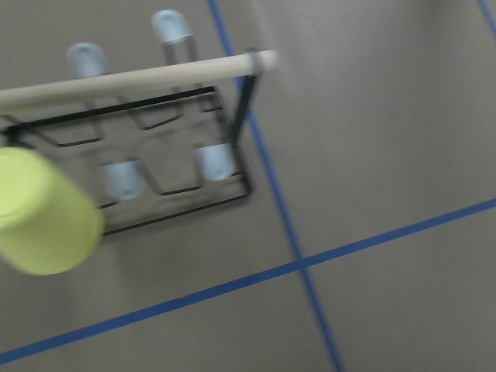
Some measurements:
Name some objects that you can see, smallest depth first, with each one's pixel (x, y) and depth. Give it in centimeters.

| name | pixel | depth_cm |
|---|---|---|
| yellow-green cup | [49, 225] | 23.4 |
| black metal cup rack | [231, 130] | 42.2 |

